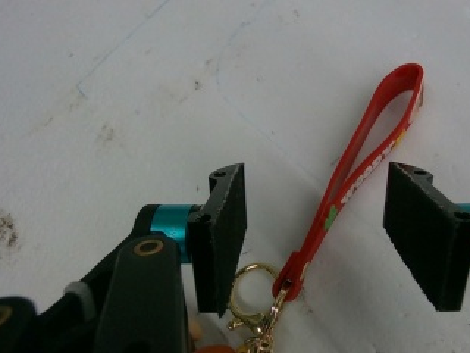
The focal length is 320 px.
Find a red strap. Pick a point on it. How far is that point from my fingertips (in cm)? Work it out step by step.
Where the fingertips would meet: at (308, 194), depth ≈ 11.2 cm
Red strap: at (403, 80), depth ≈ 14.4 cm
Ahead = object depth - fingertip depth = 14.4 - 11.2 = 3.2 cm
Right of the fingertips ≈ 4.6 cm
Down from the fingertips ≈ -5.0 cm
Total distance = √(ahead² + right² + down²) = √(3.2² + 4.6² + (-5.0)²) = 7.5 cm
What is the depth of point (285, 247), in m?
0.134
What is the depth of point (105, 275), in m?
0.066
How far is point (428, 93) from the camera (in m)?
0.144
